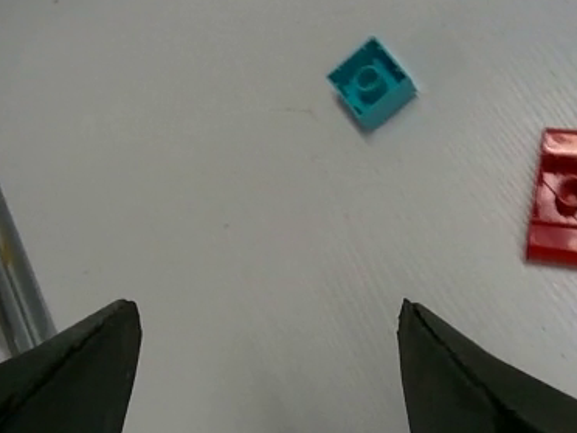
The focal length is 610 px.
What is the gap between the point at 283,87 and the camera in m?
0.352

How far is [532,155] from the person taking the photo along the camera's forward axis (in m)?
0.291

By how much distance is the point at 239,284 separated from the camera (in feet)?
1.112

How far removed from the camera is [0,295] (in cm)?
40.7

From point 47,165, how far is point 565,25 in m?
0.323

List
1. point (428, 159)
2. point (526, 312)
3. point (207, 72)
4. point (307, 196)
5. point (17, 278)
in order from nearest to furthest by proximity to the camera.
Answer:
point (526, 312) → point (428, 159) → point (307, 196) → point (207, 72) → point (17, 278)

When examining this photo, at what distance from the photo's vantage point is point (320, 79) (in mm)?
344

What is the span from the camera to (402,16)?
0.332 meters

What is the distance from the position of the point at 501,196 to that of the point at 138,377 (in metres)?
0.226

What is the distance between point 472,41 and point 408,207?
91mm

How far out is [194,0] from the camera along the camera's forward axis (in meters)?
0.388

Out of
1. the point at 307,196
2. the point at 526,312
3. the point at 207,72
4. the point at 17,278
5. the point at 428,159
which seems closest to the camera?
the point at 526,312

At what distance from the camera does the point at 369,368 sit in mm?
302

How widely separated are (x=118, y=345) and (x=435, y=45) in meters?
0.248

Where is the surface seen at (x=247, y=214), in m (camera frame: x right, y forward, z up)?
(-0.023, 0.345, 0.001)

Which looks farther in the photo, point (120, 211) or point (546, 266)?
point (120, 211)

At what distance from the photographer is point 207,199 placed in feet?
1.173

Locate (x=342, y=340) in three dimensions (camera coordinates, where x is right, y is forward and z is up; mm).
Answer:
(28, 310, -64)

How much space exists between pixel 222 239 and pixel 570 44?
0.206 m

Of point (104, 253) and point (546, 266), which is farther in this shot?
point (104, 253)

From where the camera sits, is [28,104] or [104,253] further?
[28,104]

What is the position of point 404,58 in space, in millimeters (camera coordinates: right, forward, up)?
(61, 327, 84)
